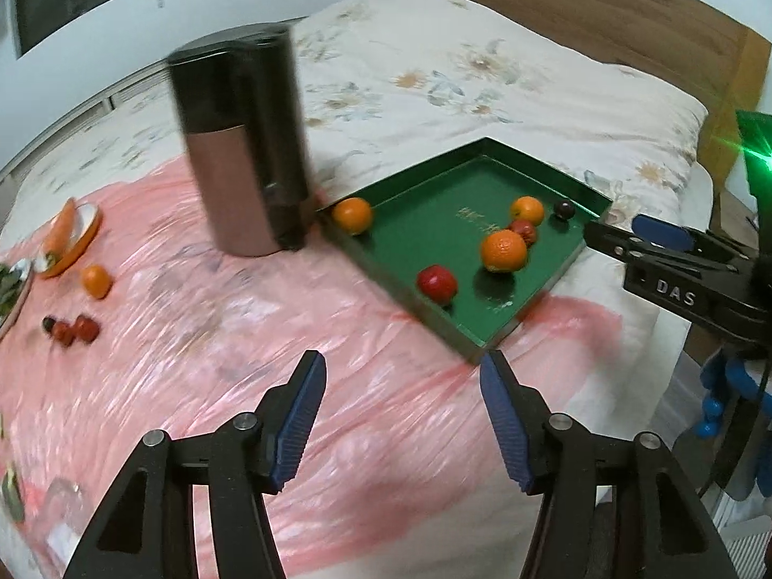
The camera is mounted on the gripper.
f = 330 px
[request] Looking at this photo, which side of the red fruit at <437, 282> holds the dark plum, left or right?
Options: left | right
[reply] right
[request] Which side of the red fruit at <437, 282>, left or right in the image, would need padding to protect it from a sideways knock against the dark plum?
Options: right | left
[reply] right
